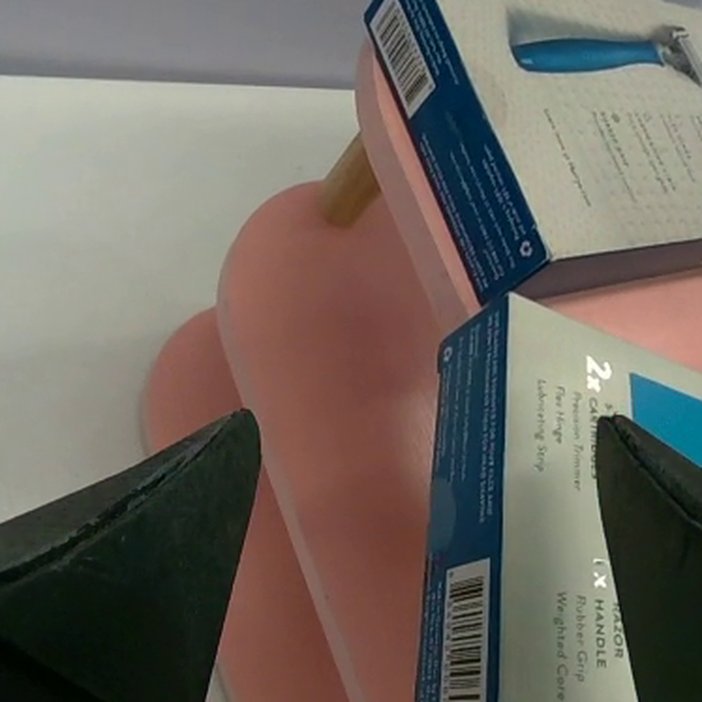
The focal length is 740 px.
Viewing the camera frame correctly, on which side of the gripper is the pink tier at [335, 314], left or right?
left

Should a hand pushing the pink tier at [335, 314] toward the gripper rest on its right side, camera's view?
no

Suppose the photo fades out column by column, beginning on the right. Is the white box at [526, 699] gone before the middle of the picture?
yes

